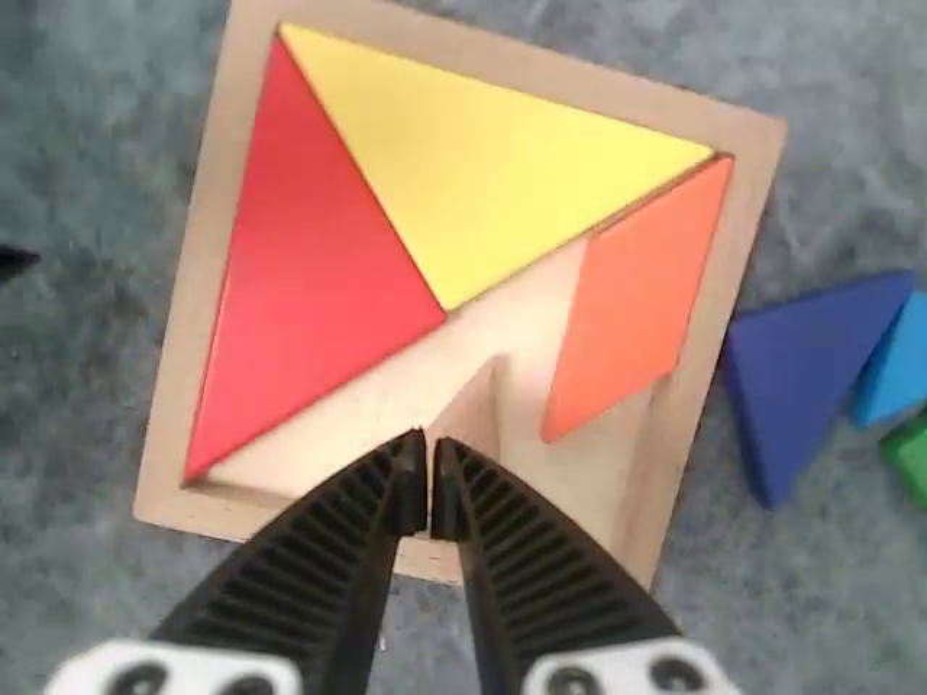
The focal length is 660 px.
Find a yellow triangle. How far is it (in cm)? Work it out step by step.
Pixel: (478, 159)
Edges: (435, 295), (497, 86)
Apparent size = sqrt((497 - 435)^2 + (295 - 86)^2) = 218 px
Actual size ≈ 4.6 cm
Distance from the camera = focal length * actual size / apparent size = 660 * 4.6 / 218 = 13.9 cm
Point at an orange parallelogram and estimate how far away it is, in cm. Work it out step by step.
Pixel: (636, 304)
Edges: (577, 282), (690, 313)
Apparent size = sqrt((690 - 577)^2 + (313 - 282)^2) = 117 px
Actual size ≈ 2.7 cm
Distance from the camera = focal length * actual size / apparent size = 660 * 2.7 / 117 = 15.2 cm
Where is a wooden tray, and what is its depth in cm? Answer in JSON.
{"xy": [202, 290], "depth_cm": 14.4}
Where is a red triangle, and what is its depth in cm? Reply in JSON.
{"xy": [304, 304], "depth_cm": 14.5}
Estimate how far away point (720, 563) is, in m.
0.168
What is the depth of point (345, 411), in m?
0.153
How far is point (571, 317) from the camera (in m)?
0.150
